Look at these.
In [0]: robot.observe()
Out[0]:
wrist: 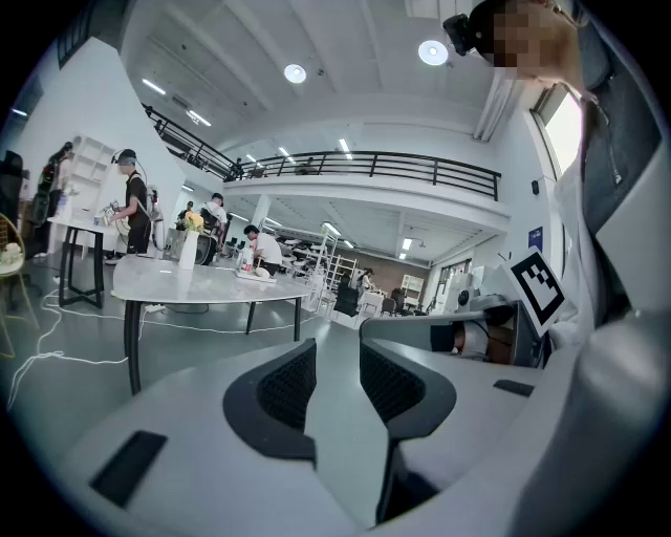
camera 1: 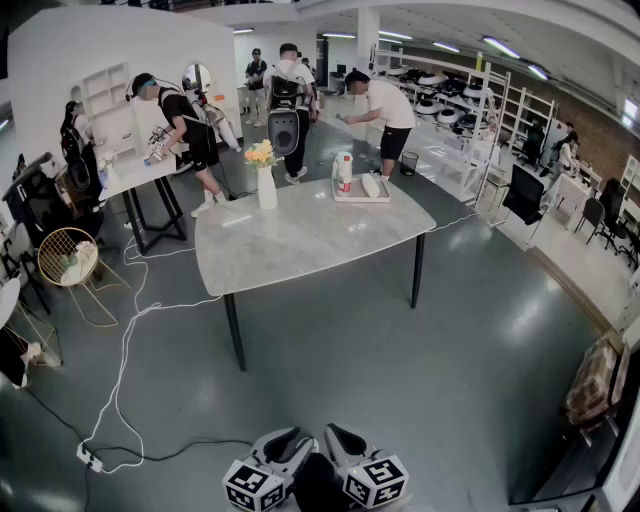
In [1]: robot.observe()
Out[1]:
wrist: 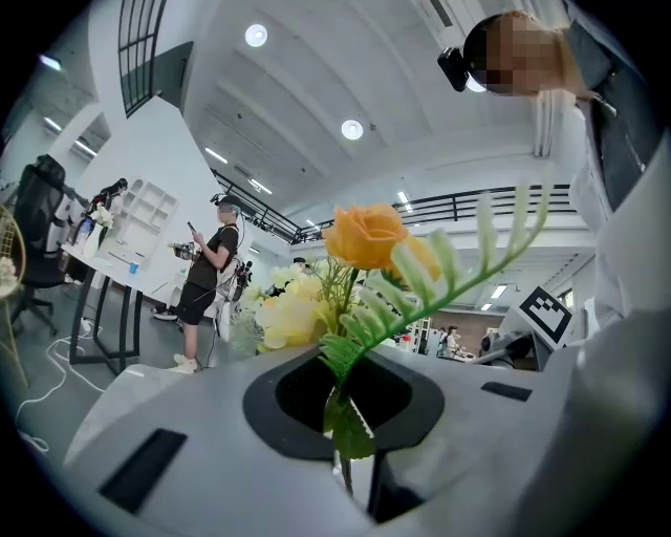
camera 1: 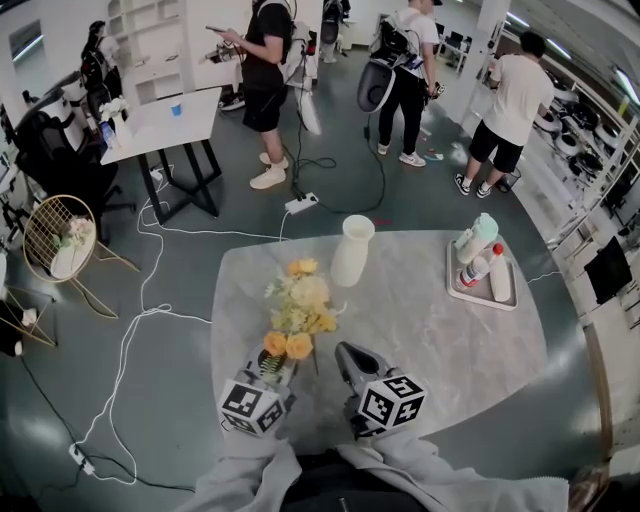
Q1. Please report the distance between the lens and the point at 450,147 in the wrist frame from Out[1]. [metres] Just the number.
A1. 3.11

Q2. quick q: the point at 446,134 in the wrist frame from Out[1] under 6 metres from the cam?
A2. Yes

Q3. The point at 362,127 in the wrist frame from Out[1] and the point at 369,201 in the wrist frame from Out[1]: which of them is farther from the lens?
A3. point at 369,201 in the wrist frame from Out[1]

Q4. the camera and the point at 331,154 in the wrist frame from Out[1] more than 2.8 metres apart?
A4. Yes

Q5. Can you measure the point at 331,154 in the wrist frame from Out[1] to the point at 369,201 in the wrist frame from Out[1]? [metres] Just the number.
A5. 2.51

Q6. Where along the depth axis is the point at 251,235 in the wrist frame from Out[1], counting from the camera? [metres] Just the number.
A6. 3.24

